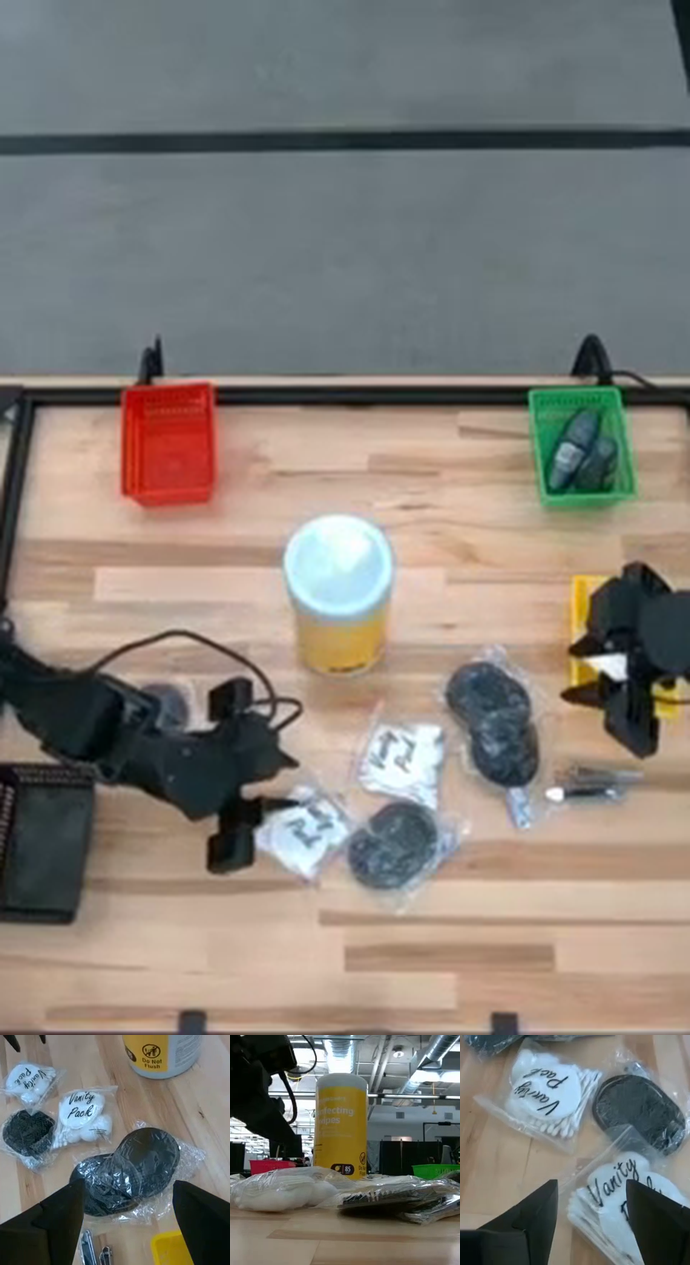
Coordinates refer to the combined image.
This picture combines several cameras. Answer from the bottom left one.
remaining fingertip advance to the yellow tray @ column 172, row 1250 (m)? -> about 0.079 metres
Where do I need to move, side to side and up and down, to be pointing at the yellow tray @ column 172, row 1250 (m)? -> 0.059 metres to the right, then 0.127 metres down
Under 0.3 metres from my fingertips to the dark bundles @ column 128, row 1173? -> yes
